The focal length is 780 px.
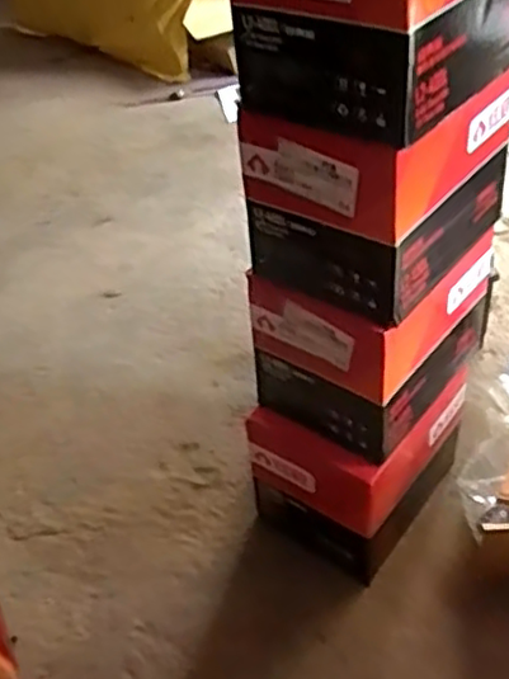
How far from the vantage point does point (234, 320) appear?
4.852ft

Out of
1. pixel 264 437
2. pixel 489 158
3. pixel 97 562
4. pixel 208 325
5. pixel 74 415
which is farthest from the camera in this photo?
pixel 208 325

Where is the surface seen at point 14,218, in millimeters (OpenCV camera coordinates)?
(-536, -269, 1719)

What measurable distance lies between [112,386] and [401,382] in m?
0.629

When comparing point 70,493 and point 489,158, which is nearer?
point 489,158

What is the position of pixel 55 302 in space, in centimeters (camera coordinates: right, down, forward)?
(-38.4, -7.1, 149.5)

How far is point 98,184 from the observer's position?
184.4cm

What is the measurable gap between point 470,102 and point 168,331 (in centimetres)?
82.8

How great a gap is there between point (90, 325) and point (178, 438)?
304 millimetres

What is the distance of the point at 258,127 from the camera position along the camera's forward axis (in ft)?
2.385

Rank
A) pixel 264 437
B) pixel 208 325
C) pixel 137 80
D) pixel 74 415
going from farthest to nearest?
pixel 137 80, pixel 208 325, pixel 74 415, pixel 264 437

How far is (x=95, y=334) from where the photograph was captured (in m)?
1.429

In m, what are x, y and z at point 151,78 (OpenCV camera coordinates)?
(-0.297, -0.754, 2.198)

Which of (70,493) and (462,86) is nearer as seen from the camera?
(462,86)

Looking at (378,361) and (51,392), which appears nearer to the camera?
(378,361)

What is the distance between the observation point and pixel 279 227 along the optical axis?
0.791 m

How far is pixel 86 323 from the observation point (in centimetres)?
143.9

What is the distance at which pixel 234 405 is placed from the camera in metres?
1.300

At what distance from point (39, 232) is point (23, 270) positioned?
0.138 meters

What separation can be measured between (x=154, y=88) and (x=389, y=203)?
163.3cm

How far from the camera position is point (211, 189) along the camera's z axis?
1750mm

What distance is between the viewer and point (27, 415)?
1.289 meters

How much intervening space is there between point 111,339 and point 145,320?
3.07 inches
